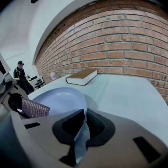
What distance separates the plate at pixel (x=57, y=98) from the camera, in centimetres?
18.7
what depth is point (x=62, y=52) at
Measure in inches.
20.7
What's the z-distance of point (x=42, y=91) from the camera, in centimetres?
30.3
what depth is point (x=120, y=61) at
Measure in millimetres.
282
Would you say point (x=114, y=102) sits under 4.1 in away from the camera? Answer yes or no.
no
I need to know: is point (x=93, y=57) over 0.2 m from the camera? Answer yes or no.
yes
